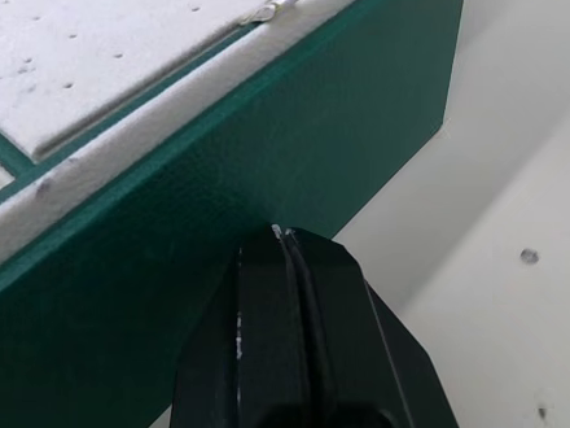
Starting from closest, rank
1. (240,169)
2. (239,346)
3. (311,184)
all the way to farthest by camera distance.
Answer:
(239,346)
(240,169)
(311,184)

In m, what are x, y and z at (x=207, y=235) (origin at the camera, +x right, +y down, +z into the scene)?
(-0.013, 0.004, 0.086)

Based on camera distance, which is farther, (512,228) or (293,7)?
(512,228)

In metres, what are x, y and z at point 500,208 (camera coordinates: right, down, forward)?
(0.053, -0.001, 0.130)

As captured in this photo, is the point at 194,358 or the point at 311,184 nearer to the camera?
the point at 194,358

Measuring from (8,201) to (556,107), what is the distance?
14.7cm

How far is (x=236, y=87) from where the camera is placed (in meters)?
0.08

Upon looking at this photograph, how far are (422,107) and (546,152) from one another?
3.5 centimetres

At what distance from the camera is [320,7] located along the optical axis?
91mm

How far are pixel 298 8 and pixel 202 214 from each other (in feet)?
0.13

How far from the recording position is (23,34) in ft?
0.32

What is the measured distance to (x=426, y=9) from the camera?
0.11 metres

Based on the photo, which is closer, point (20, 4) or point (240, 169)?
point (240, 169)

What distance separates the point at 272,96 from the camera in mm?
84

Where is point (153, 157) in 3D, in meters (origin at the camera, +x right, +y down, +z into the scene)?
(-0.019, -0.008, 0.074)

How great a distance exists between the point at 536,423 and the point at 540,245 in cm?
4.2

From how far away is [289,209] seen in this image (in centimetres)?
10.4

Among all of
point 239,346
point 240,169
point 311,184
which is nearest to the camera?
point 239,346

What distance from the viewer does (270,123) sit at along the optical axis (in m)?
0.09

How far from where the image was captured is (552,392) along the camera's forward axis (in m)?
0.10

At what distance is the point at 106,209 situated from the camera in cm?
6.9

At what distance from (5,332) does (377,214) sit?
3.58 inches
